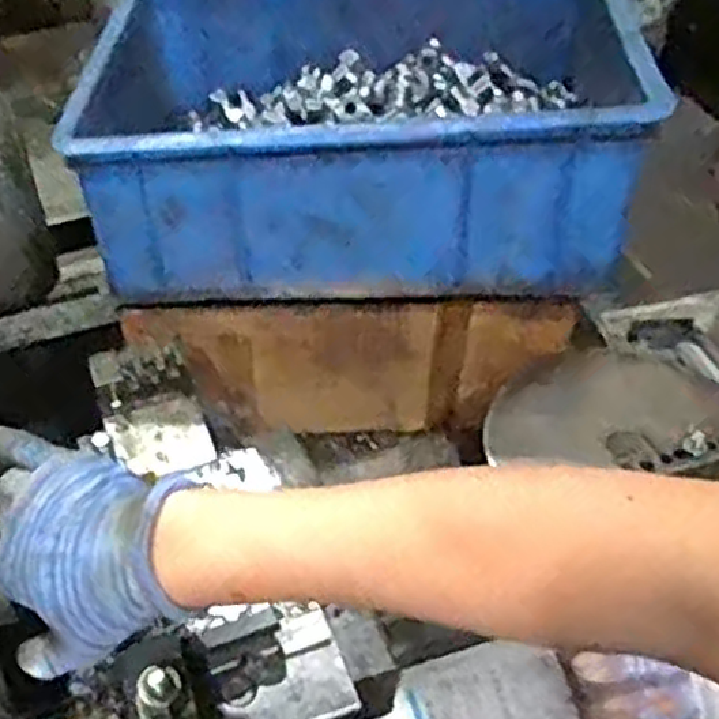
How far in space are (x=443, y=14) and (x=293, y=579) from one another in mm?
610

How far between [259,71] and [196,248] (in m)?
0.275

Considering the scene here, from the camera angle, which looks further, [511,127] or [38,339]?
[38,339]

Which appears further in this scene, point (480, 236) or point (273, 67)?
point (273, 67)

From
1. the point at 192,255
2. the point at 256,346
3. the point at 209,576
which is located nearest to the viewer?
the point at 209,576

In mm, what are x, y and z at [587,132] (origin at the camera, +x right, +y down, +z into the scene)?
(140, -142, 609)

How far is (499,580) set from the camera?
346 mm

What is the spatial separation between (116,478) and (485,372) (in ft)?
1.361

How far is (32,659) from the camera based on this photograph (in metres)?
0.449

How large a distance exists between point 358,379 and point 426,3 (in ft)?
1.096

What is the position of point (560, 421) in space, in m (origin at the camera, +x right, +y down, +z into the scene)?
(0.139, 0.044, 0.674)

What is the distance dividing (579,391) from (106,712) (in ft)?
1.303

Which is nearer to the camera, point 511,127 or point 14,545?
point 14,545

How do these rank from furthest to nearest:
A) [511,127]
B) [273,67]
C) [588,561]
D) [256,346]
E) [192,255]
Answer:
[273,67]
[256,346]
[192,255]
[511,127]
[588,561]

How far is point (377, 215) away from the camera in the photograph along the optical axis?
0.652m

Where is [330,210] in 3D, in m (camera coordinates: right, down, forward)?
(-0.022, -0.104, 0.651)

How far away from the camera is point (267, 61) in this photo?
0.867m

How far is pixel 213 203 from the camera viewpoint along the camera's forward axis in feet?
2.125

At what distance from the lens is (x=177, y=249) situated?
2.208 ft

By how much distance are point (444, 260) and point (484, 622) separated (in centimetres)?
36.4

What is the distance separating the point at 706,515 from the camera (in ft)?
1.071

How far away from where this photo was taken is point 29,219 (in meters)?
0.703

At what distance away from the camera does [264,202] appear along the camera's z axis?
64.8 cm
